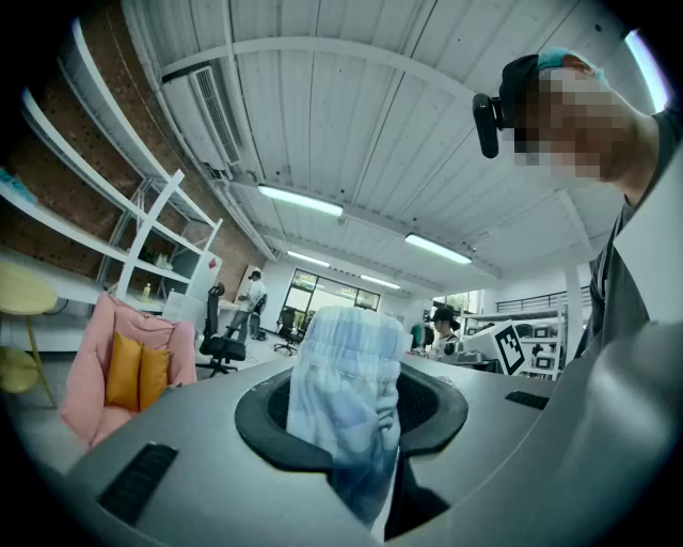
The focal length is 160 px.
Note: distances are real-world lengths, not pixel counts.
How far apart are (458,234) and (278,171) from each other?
9.777 feet

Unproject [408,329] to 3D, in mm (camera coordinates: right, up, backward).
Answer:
(2350, -2133, -5603)

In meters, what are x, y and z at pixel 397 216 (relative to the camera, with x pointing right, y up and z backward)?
(0.826, 0.876, -2.398)

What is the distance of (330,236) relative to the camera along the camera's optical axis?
3671mm

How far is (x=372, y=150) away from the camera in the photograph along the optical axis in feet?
4.824

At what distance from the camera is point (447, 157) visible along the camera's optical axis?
1273 millimetres

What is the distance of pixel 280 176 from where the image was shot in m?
2.190

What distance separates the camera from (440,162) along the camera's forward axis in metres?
1.361

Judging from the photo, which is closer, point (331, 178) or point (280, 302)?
point (331, 178)

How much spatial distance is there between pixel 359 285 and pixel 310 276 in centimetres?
172.4

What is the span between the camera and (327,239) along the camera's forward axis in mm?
3882

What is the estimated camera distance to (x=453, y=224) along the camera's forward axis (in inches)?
84.48

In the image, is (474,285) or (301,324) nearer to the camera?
(474,285)

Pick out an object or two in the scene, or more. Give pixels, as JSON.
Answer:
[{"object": "cloth", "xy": [348, 363]}]

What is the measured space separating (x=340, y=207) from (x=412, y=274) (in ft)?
10.502

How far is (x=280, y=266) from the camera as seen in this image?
5511 millimetres

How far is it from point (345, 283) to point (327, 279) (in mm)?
636

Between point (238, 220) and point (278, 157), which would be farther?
point (238, 220)
